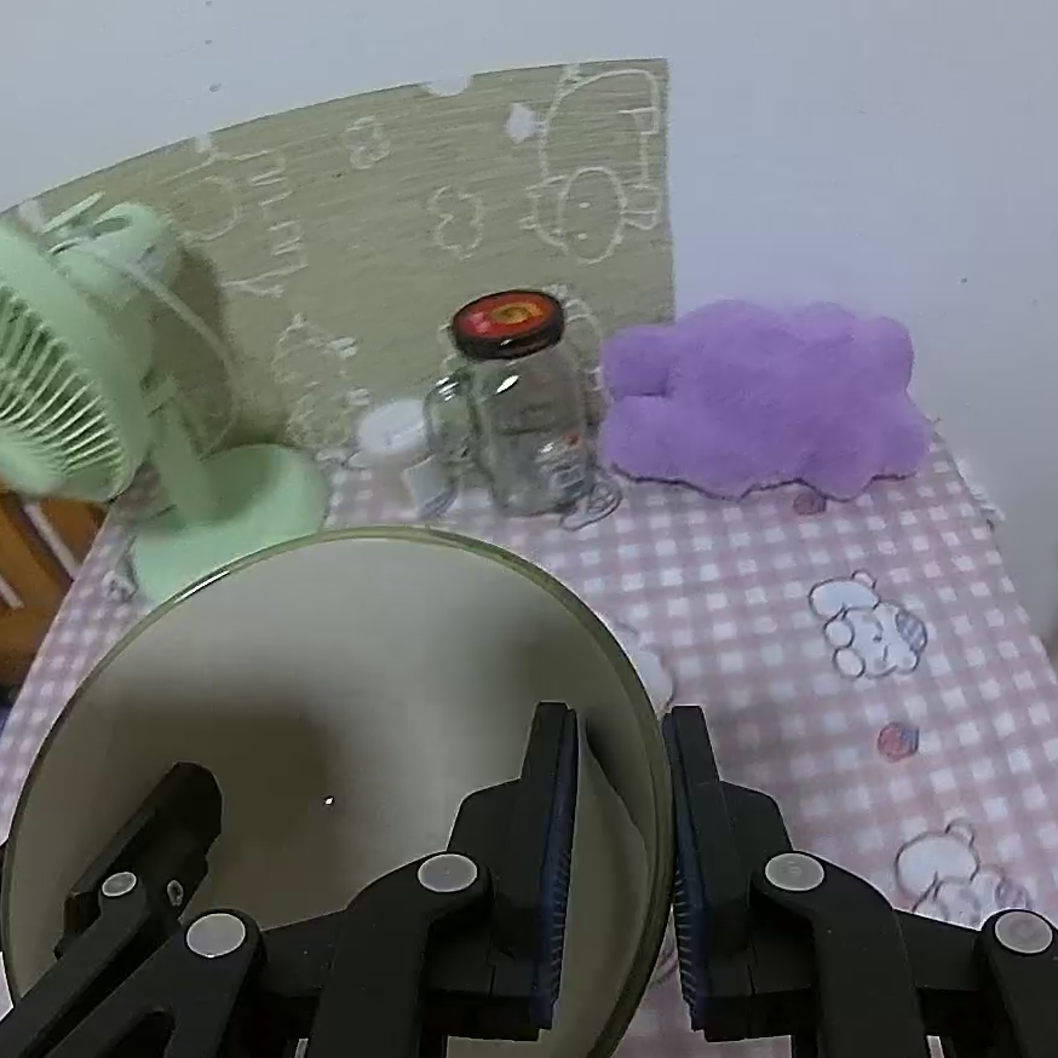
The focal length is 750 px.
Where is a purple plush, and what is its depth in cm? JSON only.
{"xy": [736, 396], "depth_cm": 47.3}
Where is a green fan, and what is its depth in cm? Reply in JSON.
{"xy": [23, 346], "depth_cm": 27.4}
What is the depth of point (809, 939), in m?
0.070
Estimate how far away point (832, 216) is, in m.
0.470
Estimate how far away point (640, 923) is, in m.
0.091
